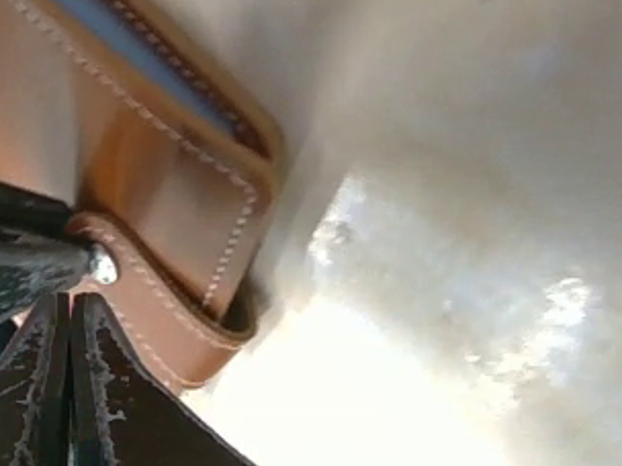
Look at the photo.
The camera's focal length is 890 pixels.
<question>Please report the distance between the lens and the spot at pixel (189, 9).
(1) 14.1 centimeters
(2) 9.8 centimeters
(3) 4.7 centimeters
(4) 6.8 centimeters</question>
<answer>1</answer>
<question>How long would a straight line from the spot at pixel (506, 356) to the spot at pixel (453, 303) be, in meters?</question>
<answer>0.010 meters</answer>
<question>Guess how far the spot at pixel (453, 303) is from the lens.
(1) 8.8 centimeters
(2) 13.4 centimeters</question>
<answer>2</answer>
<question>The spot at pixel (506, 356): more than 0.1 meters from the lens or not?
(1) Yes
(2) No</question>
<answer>1</answer>
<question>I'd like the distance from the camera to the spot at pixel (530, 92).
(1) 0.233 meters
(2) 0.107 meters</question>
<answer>2</answer>
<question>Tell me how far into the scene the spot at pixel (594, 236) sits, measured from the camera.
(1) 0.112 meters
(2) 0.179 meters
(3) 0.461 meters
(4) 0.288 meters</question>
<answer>1</answer>
